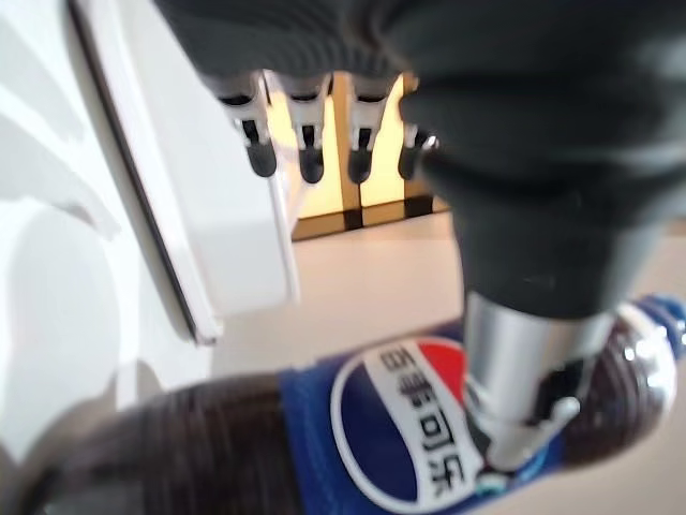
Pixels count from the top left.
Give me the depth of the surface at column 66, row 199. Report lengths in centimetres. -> It's 13.8 cm away.
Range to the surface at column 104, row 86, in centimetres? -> Looks like 18.4 cm.
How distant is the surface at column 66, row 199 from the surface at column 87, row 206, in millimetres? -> Roughly 16 mm.
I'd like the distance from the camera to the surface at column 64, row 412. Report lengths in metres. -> It's 0.118 m away.
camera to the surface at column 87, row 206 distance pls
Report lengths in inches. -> Estimated at 6.0 in.
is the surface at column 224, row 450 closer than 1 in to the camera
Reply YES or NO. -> NO
